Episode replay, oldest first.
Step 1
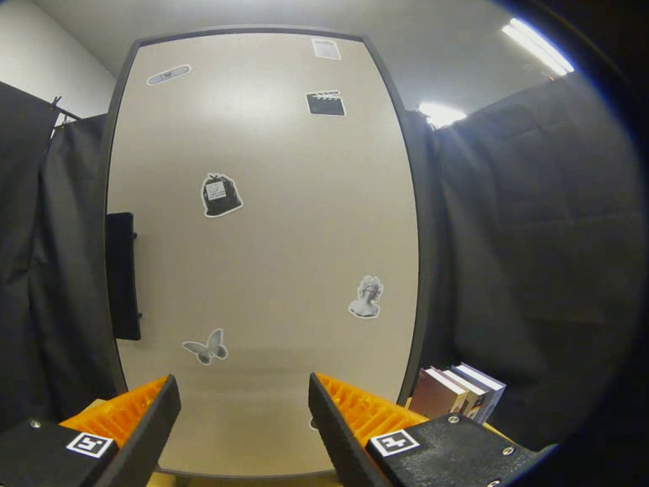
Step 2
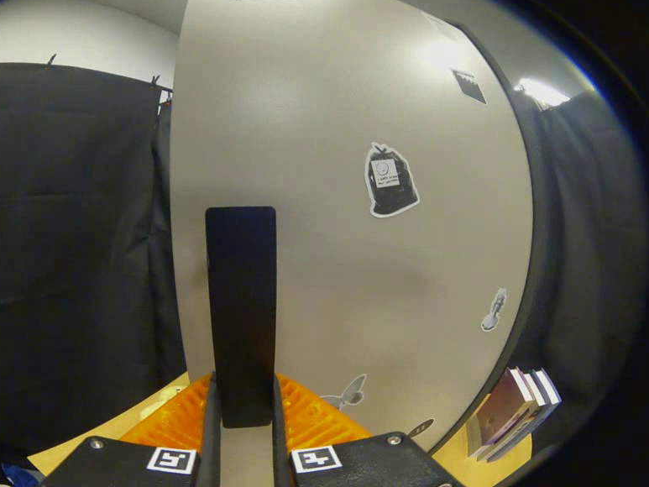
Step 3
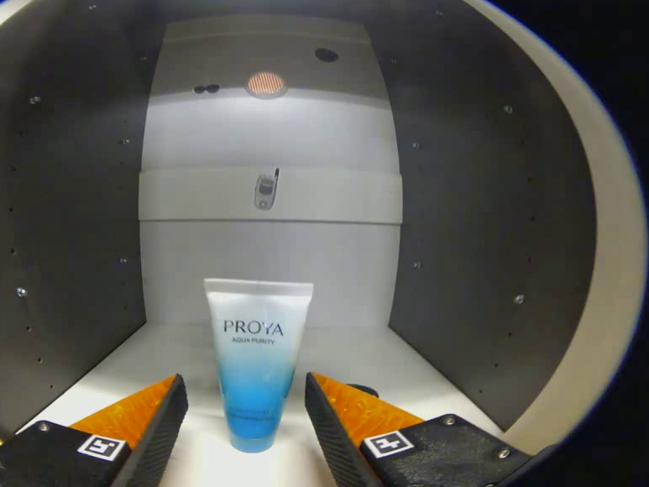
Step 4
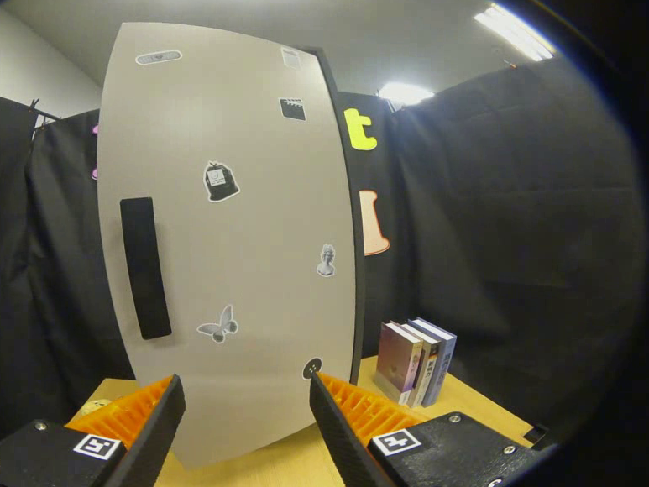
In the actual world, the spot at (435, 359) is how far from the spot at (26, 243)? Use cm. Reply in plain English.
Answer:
The spot at (435, 359) and the spot at (26, 243) are 133.6 cm apart.
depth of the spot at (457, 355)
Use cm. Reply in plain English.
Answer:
The camera is separated from the spot at (457, 355) by 96.9 cm.
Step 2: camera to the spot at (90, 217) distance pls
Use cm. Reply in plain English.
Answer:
The camera is separated from the spot at (90, 217) by 69.1 cm.
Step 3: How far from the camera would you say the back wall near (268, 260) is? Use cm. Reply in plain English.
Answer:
From the lens, the back wall near (268, 260) is about 31.3 cm away.
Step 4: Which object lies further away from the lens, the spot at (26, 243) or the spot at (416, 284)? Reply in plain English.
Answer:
In terms of distance to the camera, between the spot at (26, 243) and the spot at (416, 284) the larger belongs to the spot at (416, 284).
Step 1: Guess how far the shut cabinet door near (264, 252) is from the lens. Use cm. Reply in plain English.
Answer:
The distance from the camera to the shut cabinet door near (264, 252) is 27.6 cm.
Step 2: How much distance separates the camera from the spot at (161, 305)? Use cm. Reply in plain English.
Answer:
Measured from the camera, the spot at (161, 305) is 86.3 cm away.
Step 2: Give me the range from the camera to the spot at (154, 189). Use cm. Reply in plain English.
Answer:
Measured from the camera, the spot at (154, 189) is 92.7 cm away.
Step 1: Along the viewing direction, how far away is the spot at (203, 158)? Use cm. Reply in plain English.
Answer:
The depth at the spot at (203, 158) is 26.8 cm.
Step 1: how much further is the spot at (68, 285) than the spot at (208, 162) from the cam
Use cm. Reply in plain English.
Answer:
Relative to the spot at (208, 162), the spot at (68, 285) is further back by 34.1 cm.
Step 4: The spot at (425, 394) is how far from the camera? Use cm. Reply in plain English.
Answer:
The z-distance from the camera to the spot at (425, 394) is 54.3 cm.
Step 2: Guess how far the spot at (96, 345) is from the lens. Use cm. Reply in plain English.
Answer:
The spot at (96, 345) appears at a camera distance of 63.4 cm.
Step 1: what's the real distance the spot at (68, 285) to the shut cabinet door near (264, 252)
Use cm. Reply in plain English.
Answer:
The spot at (68, 285) and the shut cabinet door near (264, 252) sit about 85.3 cm from each other.
